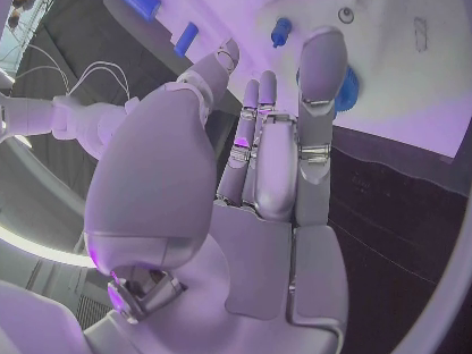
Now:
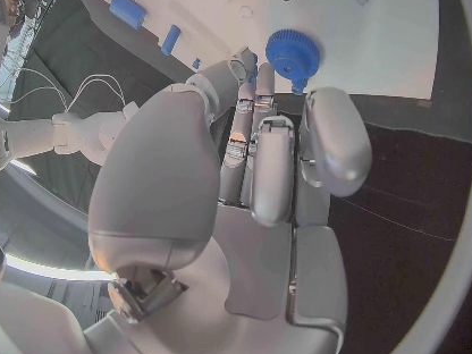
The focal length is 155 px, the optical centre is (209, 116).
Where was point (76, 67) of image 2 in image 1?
[84, 50]
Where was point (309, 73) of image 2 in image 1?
[344, 107]
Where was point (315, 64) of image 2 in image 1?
[353, 99]
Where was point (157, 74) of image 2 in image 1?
[167, 71]
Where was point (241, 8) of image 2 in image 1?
[279, 18]
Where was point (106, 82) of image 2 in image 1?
[111, 71]
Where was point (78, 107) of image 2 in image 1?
[83, 90]
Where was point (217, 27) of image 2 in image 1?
[243, 34]
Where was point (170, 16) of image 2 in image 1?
[189, 12]
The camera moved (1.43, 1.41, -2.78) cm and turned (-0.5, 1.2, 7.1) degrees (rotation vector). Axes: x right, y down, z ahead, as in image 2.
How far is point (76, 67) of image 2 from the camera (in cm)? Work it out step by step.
In image 1: (84, 50)
Lens distortion: too large to triangulate
Depth by eye ≈ 101.5 cm
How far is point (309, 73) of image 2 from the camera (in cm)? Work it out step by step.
In image 1: (344, 107)
Lens distortion: too large to triangulate
Depth by eye ≈ 13.1 cm
